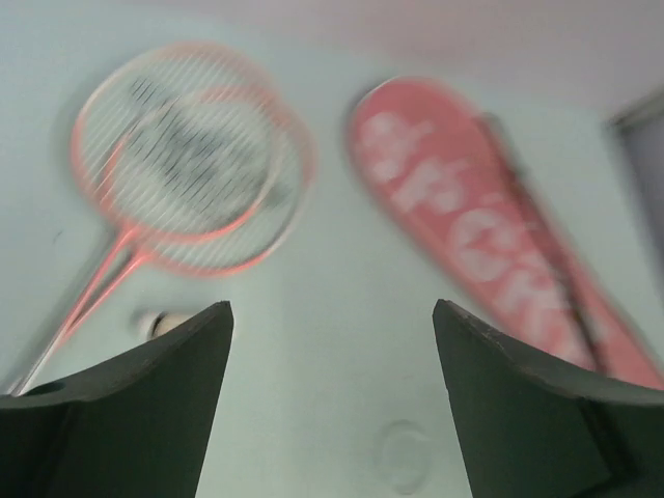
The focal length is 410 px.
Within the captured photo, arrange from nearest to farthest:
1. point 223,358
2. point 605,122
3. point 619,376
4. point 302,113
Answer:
1. point 223,358
2. point 302,113
3. point 619,376
4. point 605,122

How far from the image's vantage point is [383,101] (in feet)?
1.848

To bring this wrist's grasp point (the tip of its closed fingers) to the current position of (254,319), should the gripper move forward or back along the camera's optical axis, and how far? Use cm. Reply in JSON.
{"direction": "forward", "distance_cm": 27.0}

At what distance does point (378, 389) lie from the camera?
44.5 centimetres

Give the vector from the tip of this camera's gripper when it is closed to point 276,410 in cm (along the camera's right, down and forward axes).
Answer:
(-5.6, 13.8, 24.9)

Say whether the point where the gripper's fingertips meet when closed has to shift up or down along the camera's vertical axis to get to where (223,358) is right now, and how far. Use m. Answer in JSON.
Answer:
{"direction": "down", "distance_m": 0.019}

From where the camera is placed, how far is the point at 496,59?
24.66 inches

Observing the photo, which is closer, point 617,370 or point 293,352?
point 293,352

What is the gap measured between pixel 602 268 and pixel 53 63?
0.797m

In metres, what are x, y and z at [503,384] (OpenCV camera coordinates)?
(0.037, 0.029, 0.088)

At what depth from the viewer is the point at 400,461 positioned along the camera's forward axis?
429mm

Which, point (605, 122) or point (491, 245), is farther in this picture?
point (605, 122)

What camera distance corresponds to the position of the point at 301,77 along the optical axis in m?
0.546

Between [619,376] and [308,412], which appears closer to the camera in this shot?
[308,412]

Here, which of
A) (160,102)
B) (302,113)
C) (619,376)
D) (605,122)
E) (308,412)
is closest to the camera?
(308,412)

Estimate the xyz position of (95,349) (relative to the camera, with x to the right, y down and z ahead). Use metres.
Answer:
(-0.214, 0.086, 0.358)

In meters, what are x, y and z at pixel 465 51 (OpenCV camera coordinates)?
(0.194, -0.301, 0.602)

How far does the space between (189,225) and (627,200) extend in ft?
2.513

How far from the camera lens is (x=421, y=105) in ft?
1.949

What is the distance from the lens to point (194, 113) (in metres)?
0.462

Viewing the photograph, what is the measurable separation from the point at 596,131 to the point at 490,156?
0.324 meters

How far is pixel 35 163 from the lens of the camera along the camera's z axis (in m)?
0.389

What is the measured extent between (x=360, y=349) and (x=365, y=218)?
0.162 meters

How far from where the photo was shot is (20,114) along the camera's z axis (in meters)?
0.397

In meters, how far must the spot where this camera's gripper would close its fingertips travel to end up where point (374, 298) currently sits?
0.335

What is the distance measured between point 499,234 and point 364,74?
0.301 metres

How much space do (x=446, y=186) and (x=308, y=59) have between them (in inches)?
10.22
